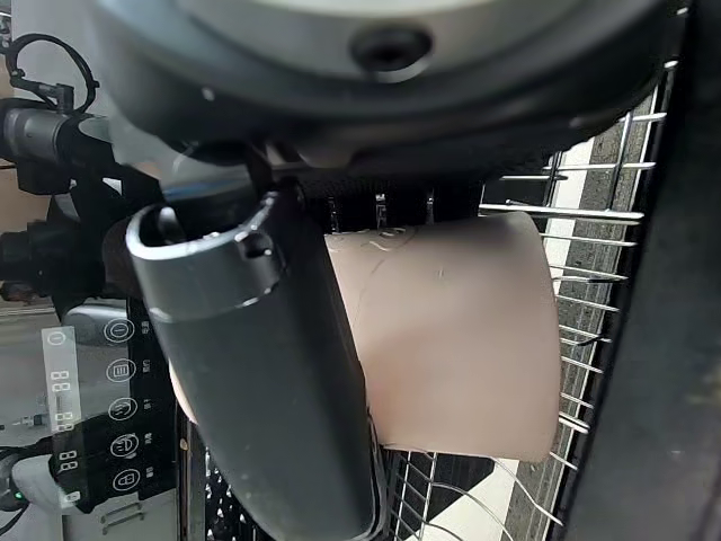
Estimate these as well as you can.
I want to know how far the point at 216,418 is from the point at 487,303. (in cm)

6.6 centimetres.

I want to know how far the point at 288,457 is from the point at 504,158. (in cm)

7.2 centimetres.

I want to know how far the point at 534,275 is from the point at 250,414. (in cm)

7.3 centimetres.

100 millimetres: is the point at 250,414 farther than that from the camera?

Nope.

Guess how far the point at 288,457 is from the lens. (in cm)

6.6 centimetres.

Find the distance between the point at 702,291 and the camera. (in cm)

7.7 centimetres.

